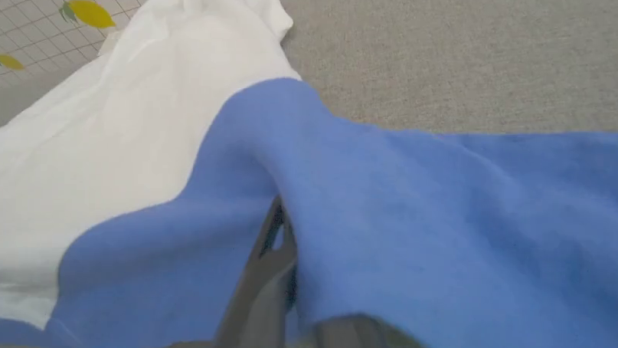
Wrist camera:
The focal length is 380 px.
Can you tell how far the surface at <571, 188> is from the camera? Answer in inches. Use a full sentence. The camera is separated from the surface at <571, 188> by 5.8 in.
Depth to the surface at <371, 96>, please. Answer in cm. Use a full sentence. The range from the camera to the surface at <371, 96> is 22.3 cm.
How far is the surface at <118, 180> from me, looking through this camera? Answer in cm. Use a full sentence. Relative to the camera, the surface at <118, 180> sits at a depth of 22.5 cm.
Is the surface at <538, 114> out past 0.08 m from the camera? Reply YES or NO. YES
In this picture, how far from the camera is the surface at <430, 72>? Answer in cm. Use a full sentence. The surface at <430, 72> lies at roughly 22.0 cm from the camera.
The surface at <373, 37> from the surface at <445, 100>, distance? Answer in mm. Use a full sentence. The actual distance between the surface at <373, 37> and the surface at <445, 100> is close to 79 mm.
